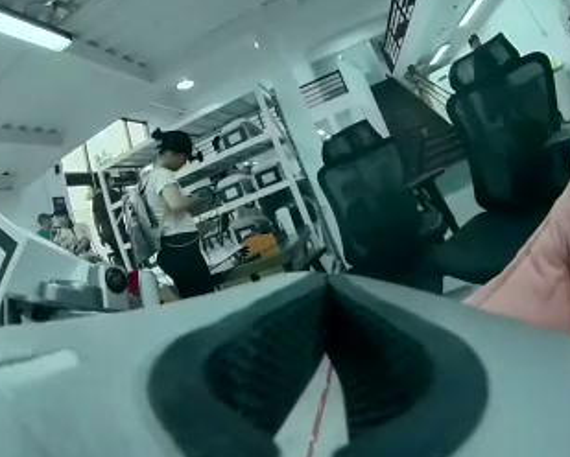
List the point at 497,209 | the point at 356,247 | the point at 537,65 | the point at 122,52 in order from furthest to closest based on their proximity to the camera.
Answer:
the point at 122,52 → the point at 356,247 → the point at 497,209 → the point at 537,65

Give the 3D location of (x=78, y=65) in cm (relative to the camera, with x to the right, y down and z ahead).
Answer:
(-223.6, -150.7, 226.6)

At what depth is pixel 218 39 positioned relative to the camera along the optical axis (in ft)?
8.54

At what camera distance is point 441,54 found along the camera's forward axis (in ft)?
13.81

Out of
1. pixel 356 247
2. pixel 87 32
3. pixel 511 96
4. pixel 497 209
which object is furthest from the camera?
pixel 87 32

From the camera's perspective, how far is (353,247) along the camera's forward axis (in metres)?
1.48

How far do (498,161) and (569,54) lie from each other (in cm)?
344.0

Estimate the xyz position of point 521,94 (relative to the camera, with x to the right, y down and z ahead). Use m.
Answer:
(0.943, -0.475, 0.779)

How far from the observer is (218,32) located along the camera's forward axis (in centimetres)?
257.2

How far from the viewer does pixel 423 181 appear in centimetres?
103.5

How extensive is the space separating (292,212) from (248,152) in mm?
686

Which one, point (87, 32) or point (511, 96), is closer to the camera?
point (511, 96)

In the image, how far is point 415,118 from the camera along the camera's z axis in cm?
506.9

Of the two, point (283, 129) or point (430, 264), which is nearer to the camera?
point (430, 264)

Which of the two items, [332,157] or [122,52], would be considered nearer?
[332,157]

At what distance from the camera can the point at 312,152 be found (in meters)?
2.63

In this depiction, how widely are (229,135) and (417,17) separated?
4.10 m

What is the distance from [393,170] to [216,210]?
1.61 m

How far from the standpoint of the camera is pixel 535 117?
756 millimetres

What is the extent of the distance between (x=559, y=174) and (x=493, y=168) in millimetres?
293

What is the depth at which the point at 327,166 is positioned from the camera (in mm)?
1530

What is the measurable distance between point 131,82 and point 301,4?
2200mm

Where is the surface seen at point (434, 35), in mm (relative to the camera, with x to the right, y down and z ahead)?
(2979, -3715, 4111)
